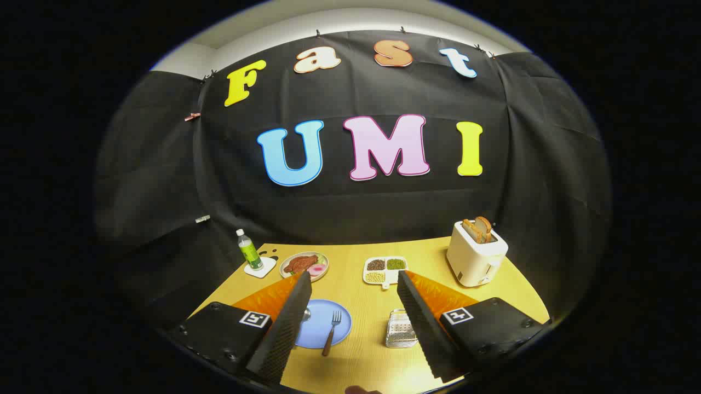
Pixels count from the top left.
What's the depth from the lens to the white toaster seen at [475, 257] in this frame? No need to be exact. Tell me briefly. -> 38 centimetres or so.
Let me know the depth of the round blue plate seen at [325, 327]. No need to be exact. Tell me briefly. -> I'd say 36 centimetres.
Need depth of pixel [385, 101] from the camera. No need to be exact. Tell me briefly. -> Pixel [385, 101] sits about 66 centimetres away.
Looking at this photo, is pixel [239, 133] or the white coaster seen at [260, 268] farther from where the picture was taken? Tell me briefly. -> I'd go with pixel [239, 133].
